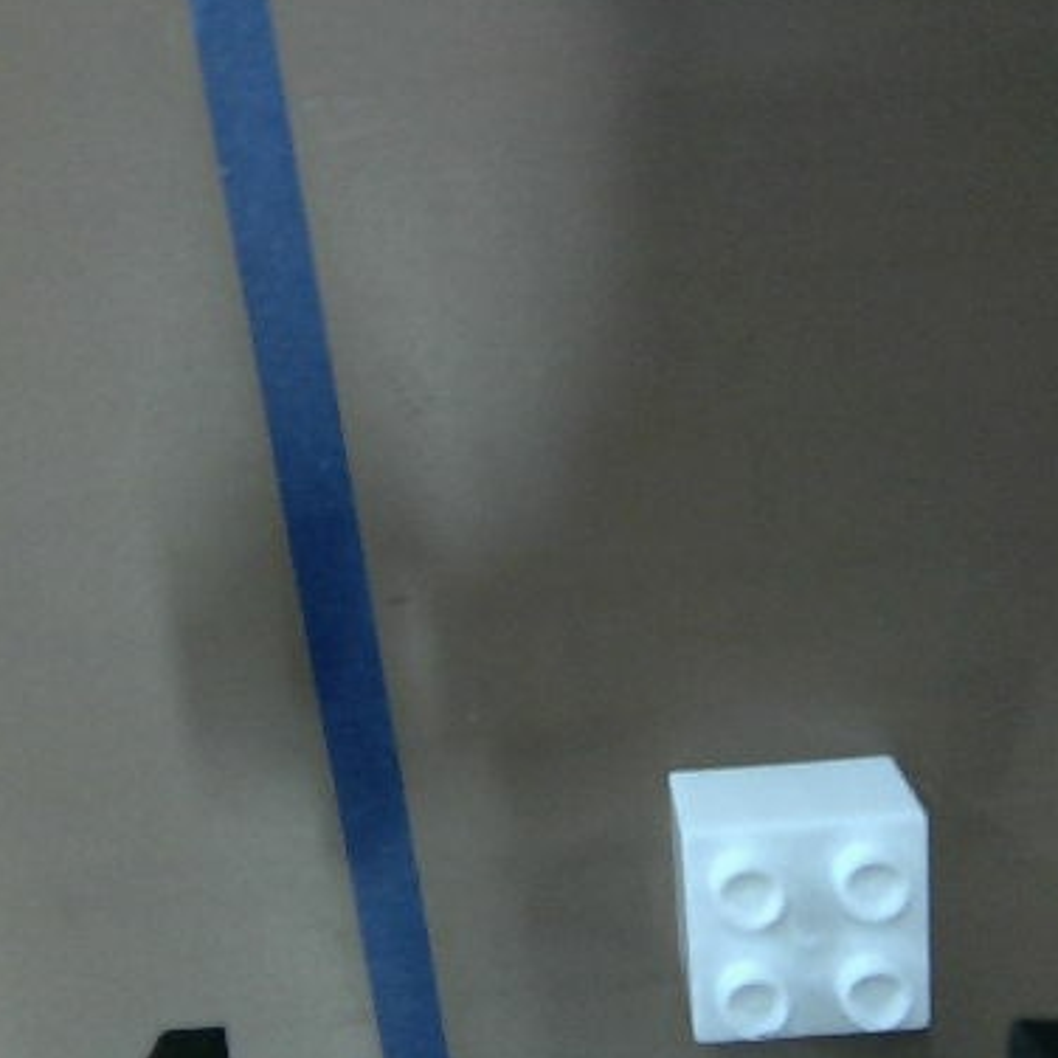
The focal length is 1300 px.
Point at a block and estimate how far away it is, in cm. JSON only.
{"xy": [800, 896], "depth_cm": 16.7}
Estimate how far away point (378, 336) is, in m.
0.17
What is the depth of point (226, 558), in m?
0.17
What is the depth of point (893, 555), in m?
0.17
